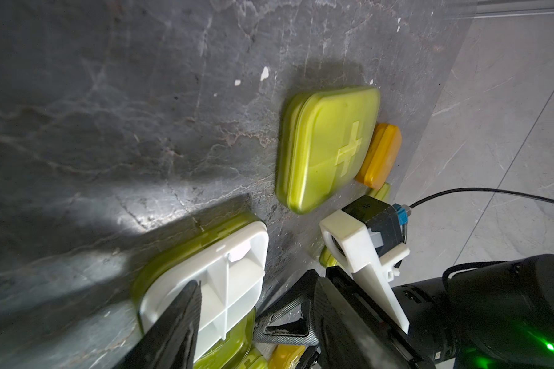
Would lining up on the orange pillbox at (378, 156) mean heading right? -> yes
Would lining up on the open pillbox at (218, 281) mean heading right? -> no
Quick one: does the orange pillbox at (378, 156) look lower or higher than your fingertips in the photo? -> In the photo, the orange pillbox at (378, 156) appears higher than the fingertips.
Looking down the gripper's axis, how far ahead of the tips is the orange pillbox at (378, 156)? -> The orange pillbox at (378, 156): 6.0 inches.
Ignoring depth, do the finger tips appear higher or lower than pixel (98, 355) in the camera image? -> The finger tips are higher in the camera image.
